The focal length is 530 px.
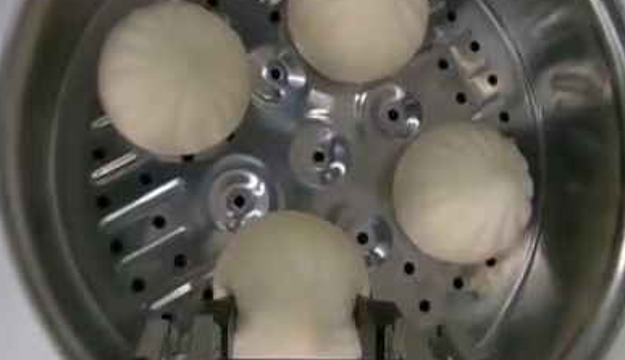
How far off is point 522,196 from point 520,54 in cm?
9.4

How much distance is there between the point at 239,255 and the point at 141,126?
75 mm

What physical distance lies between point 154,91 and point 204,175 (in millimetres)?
60

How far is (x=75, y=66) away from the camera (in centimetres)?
25.9

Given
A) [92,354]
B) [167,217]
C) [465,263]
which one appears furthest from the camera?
[465,263]

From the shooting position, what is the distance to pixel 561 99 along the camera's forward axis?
0.295 meters

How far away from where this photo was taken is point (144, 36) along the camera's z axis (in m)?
0.235

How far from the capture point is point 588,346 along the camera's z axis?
0.243 m

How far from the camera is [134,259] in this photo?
26.6cm

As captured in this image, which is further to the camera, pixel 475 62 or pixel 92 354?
pixel 475 62

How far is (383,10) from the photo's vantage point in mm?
264

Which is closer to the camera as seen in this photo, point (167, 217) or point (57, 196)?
point (57, 196)

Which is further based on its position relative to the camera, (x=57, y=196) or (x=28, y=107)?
(x=57, y=196)

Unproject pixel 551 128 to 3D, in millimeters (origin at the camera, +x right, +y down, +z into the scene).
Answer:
(132, -29, 304)

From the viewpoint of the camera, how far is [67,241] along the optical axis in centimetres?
24.2

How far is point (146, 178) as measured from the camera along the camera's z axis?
0.274 metres

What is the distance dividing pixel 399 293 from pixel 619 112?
140 mm

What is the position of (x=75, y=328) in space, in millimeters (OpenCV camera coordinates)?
(-94, 59, 202)

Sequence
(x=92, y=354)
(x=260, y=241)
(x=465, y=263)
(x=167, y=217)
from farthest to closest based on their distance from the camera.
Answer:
1. (x=465, y=263)
2. (x=167, y=217)
3. (x=260, y=241)
4. (x=92, y=354)

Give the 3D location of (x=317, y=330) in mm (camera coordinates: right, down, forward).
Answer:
(2, 65, 231)

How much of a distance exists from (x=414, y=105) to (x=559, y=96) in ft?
0.250

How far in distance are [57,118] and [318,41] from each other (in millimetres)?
136

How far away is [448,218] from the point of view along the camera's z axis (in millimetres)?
275
